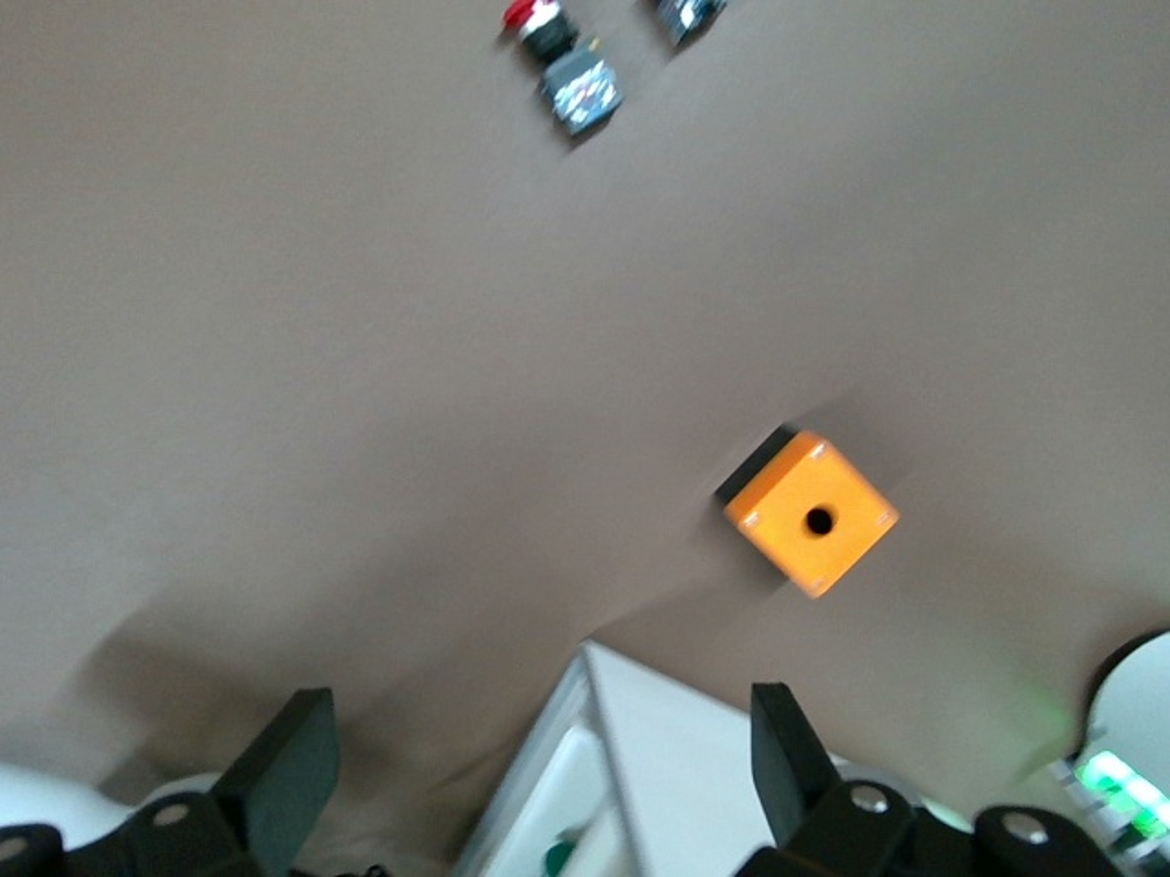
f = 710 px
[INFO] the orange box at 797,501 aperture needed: 0.098 m
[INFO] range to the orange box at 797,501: 0.438 m
